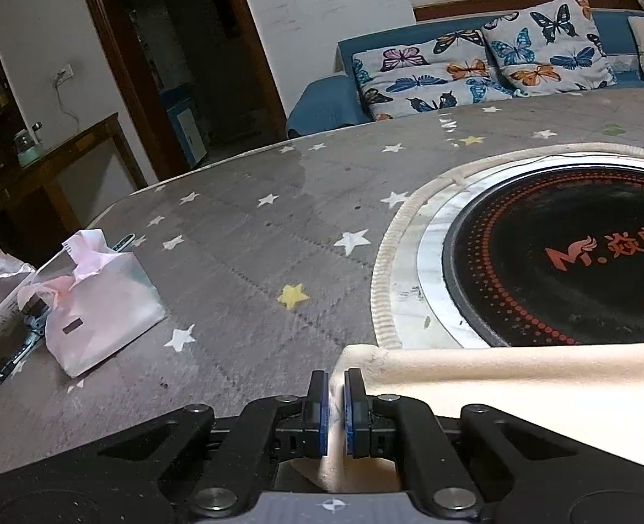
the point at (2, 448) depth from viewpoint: 20 centimetres
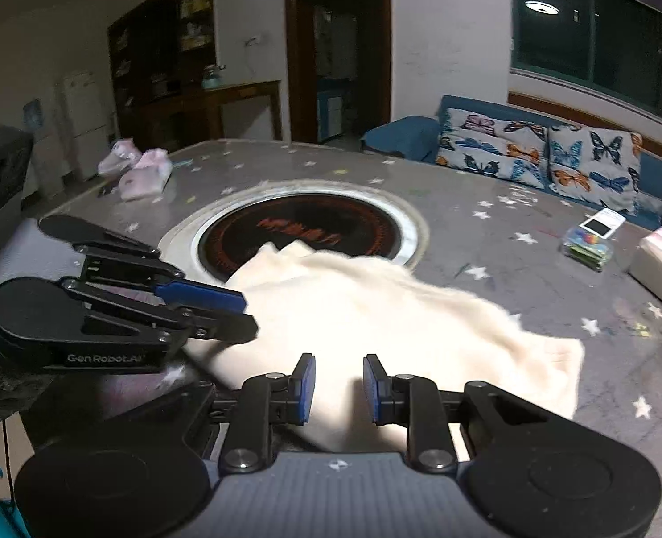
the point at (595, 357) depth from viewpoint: 20 centimetres
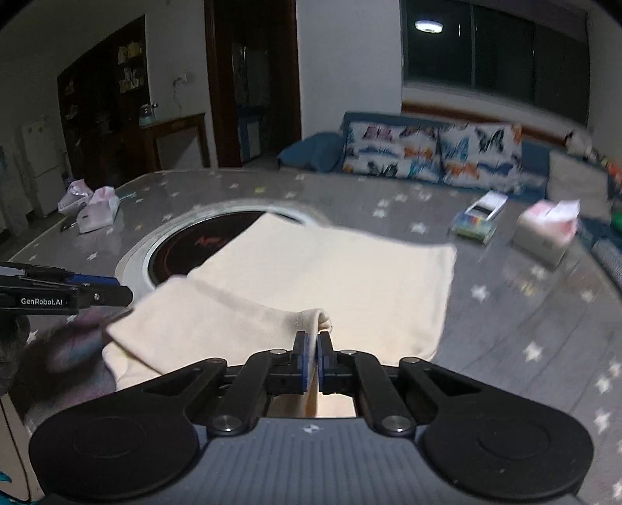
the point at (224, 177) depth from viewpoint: 67 centimetres
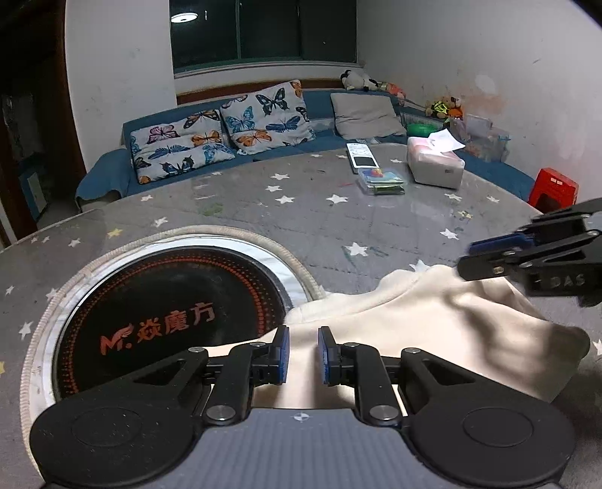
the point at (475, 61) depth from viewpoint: 143 centimetres
